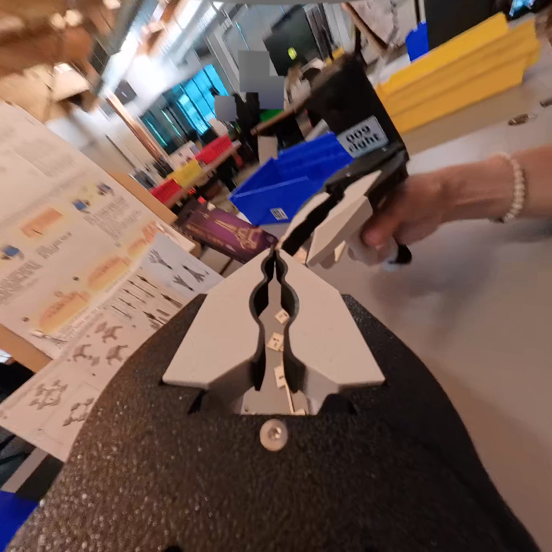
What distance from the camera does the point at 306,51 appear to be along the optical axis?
3.73 m

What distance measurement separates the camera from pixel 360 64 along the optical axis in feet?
0.61

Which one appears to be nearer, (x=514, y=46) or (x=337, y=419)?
(x=337, y=419)

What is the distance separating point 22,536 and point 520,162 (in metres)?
0.37

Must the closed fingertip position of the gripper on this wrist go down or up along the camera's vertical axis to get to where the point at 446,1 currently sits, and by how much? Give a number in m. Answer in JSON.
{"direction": "up", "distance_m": 0.805}

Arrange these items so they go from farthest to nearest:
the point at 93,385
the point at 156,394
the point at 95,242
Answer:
the point at 95,242, the point at 93,385, the point at 156,394

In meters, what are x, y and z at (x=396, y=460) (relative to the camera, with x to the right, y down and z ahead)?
(0.024, 0.037, 0.046)

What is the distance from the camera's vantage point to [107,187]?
448 millimetres

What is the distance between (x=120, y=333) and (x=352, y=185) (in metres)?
0.41

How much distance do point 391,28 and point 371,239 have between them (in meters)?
1.20

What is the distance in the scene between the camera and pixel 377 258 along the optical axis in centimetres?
19.9

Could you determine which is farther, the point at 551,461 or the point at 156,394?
the point at 551,461

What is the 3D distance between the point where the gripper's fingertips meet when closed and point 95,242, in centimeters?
42.5

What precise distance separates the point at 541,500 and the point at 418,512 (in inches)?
7.44

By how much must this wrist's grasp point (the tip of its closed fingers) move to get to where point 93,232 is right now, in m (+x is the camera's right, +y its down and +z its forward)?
(-0.334, -0.066, 0.270)

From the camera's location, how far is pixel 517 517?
13.8cm

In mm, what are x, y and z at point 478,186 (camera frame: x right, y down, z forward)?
(198, -88, 227)

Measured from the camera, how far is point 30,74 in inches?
154.65

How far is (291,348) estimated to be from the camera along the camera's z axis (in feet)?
0.24

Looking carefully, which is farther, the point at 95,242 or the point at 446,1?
the point at 446,1

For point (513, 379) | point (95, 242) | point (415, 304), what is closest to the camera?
point (513, 379)

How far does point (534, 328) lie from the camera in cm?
19.4

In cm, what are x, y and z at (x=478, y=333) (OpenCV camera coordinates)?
(18.6, 5.2, 21.2)

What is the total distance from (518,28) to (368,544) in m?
0.76

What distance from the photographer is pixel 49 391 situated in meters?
0.33

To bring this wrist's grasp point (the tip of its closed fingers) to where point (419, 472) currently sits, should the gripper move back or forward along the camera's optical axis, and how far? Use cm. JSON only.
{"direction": "back", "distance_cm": 10.8}

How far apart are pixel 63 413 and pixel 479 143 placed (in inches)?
30.68
